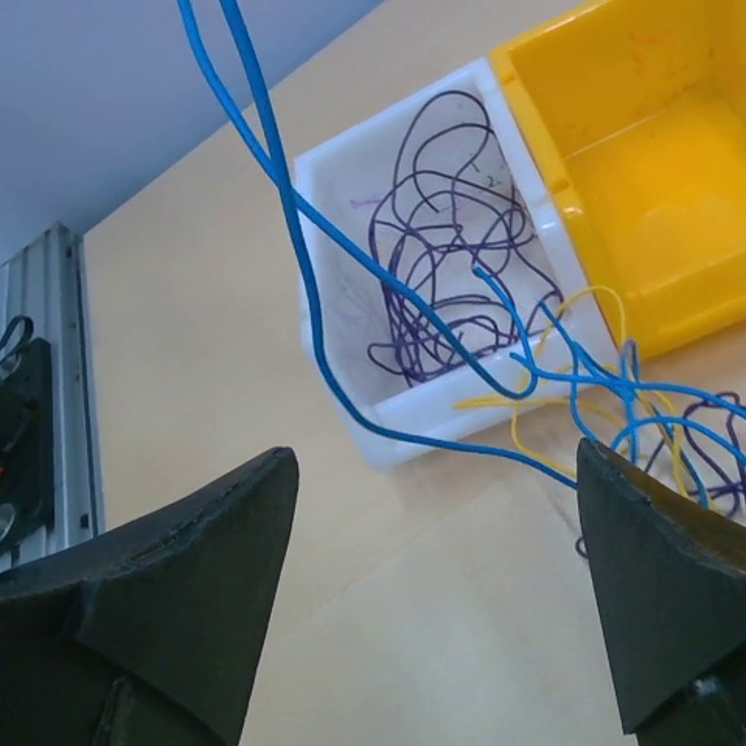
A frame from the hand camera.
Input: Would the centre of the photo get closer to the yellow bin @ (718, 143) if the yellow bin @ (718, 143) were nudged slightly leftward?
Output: yes
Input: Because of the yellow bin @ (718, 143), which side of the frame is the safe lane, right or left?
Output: left
